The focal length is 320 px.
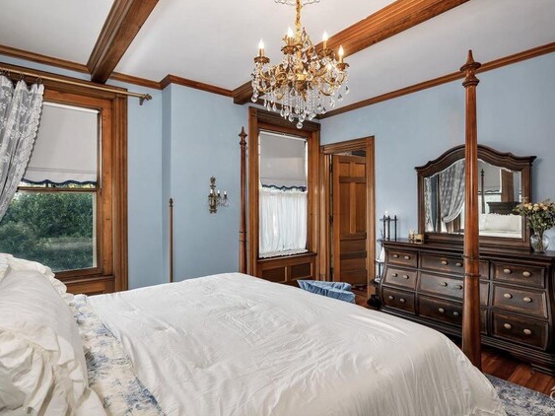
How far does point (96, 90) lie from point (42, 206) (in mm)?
1232

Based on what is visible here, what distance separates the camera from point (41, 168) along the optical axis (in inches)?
118

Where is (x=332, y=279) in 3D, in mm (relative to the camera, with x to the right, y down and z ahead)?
(822, 1063, 4816)

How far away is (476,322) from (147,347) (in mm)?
1704

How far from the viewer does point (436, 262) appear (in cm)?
317

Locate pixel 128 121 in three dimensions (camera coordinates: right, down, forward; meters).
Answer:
(-1.56, -0.91, 3.42)

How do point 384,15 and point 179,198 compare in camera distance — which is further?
point 179,198

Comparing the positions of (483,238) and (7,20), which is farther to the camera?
(483,238)

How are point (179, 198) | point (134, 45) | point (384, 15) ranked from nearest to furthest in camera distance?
point (384, 15) → point (134, 45) → point (179, 198)

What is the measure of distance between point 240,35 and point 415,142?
233cm

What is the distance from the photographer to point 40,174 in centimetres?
300

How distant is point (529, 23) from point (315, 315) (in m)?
2.72

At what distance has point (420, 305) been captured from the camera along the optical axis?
10.7ft

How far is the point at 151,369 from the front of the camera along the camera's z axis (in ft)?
3.97

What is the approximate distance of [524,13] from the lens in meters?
2.32

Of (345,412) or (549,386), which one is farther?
(549,386)

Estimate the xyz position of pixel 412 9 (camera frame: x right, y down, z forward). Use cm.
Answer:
(91, -134, 218)

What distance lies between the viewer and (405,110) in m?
3.89

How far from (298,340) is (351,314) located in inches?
17.7

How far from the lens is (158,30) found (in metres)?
2.56

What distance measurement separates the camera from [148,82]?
139 inches

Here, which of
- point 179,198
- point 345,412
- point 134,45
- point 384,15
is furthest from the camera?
point 179,198

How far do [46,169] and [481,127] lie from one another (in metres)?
4.23
